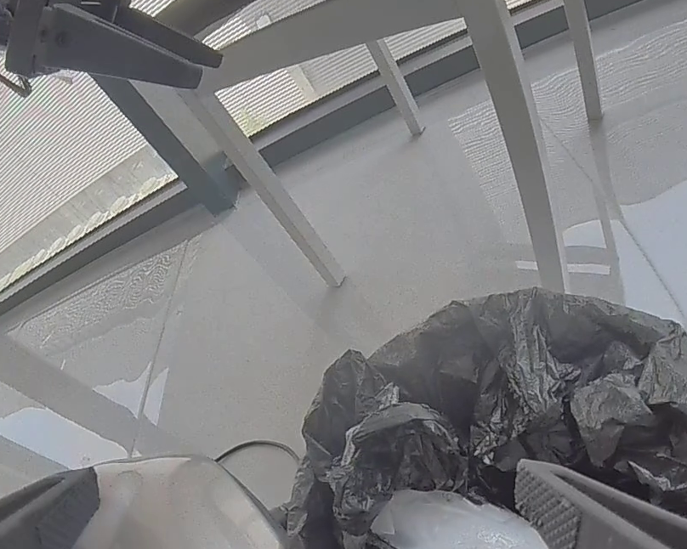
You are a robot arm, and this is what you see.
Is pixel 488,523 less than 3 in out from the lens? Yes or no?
no
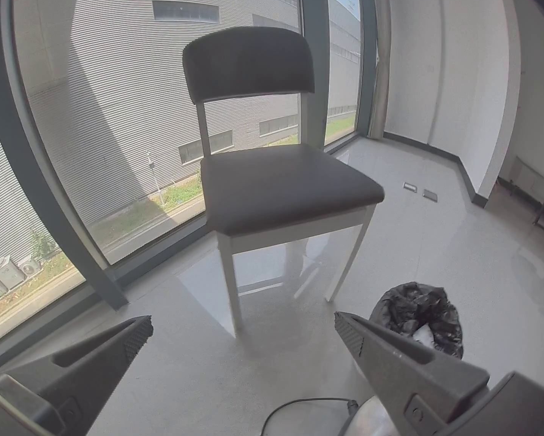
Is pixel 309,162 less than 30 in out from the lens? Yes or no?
yes
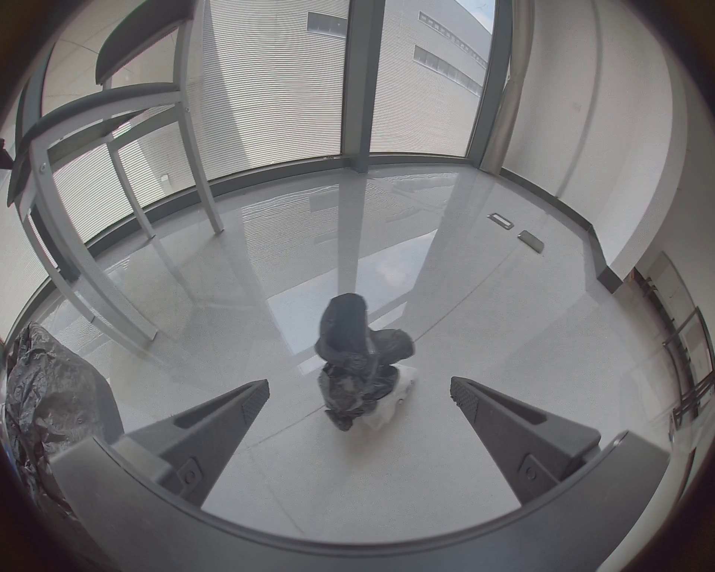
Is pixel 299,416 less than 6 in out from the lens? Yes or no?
no
